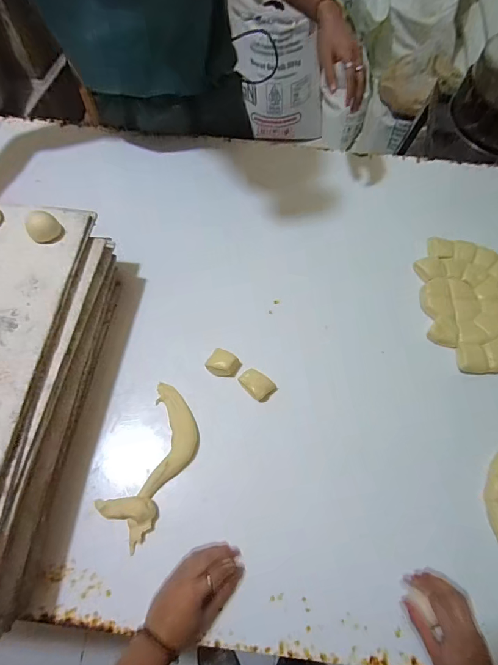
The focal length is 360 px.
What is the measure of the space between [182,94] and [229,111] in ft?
0.503

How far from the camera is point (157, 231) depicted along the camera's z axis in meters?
0.806

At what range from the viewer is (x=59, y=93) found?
7.098 ft

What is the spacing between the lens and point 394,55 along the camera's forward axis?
72.83 inches

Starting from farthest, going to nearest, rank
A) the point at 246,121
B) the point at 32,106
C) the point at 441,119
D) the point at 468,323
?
the point at 32,106
the point at 441,119
the point at 246,121
the point at 468,323

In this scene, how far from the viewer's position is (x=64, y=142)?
0.945 metres

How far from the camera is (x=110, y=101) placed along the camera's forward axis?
934 mm

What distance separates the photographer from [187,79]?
804mm

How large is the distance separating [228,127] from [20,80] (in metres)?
1.594

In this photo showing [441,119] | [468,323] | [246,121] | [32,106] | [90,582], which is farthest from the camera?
[32,106]

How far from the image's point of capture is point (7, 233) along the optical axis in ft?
2.042

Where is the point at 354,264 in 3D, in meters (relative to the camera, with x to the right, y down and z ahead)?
(0.218, -0.130, 0.774)

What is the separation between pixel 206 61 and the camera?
0.808m

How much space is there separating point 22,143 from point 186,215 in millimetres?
455

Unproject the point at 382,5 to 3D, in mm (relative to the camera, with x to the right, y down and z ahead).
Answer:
(567, -1348, 1751)

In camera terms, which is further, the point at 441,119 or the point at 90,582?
the point at 441,119

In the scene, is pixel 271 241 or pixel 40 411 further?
pixel 271 241

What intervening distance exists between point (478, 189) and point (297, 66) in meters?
1.237

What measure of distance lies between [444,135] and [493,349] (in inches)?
30.48

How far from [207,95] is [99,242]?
463mm

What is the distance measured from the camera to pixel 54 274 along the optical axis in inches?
22.67

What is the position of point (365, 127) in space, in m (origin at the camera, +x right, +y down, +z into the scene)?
(0.537, -0.907, 1.809)

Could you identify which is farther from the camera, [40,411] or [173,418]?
[173,418]
